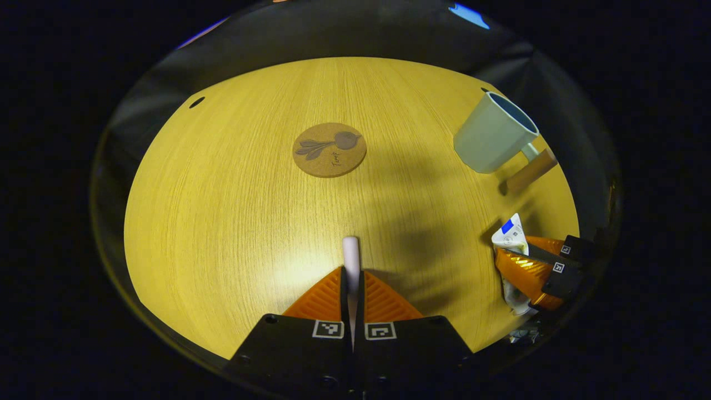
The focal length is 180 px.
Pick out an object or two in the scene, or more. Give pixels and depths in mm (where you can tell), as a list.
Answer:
- pale pink toothbrush (350,250): 146 mm
- tube (509,238)
- round cork coaster (329,150): 189 mm
- round wooden table (233,205): 163 mm

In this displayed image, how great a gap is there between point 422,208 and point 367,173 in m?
0.069

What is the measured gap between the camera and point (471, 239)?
158 mm

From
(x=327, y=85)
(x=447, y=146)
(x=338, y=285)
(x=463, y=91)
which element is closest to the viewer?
(x=338, y=285)

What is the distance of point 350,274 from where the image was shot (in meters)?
0.138

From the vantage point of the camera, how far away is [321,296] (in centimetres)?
10.1

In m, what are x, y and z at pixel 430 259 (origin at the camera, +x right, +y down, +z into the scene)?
(0.071, 0.060, 0.151)

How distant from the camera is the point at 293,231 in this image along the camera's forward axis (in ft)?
0.514

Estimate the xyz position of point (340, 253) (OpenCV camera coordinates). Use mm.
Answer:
(-13, 50, 152)

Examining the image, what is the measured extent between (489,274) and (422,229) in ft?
0.356

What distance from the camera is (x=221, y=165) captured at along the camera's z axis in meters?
0.183

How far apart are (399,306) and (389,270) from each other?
0.188 ft

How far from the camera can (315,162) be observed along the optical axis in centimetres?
18.3

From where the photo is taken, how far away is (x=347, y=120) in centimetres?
21.5

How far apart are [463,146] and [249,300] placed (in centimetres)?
31.3

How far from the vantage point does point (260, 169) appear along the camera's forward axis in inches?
7.12

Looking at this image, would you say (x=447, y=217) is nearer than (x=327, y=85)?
Yes

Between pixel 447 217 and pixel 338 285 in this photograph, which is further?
pixel 447 217
